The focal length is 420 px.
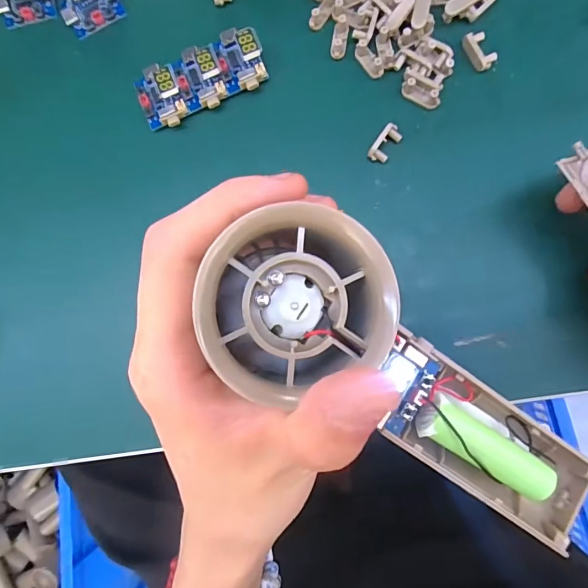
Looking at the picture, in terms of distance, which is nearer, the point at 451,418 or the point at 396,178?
the point at 451,418

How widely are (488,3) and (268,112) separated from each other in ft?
0.384

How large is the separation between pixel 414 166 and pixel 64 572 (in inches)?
25.82

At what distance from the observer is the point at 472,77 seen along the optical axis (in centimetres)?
20.6

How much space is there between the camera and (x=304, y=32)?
0.217 meters

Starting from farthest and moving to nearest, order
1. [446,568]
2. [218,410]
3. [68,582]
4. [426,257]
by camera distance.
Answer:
[68,582] > [446,568] > [426,257] > [218,410]

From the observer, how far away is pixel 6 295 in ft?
0.791

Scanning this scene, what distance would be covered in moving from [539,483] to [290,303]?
0.109 m

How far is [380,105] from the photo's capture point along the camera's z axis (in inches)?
8.28

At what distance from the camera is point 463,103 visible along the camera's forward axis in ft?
0.676

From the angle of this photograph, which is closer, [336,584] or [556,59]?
[556,59]

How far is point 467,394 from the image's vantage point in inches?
6.07

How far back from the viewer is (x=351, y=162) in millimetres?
209

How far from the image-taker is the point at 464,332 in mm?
197

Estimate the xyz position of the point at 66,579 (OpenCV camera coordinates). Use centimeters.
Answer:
(-29.6, 37.2, 55.1)

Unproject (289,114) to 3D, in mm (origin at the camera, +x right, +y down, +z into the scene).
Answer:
(-2, -93, 218)

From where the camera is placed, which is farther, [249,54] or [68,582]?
[68,582]

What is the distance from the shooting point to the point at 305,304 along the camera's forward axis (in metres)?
0.129

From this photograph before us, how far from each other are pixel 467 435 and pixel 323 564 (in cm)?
24.3

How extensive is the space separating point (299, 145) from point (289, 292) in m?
0.117

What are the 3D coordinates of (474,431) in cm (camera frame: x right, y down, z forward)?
(6.2, 4.7, 14.5)

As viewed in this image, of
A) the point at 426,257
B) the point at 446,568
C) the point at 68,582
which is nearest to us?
the point at 426,257

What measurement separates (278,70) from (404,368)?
167mm
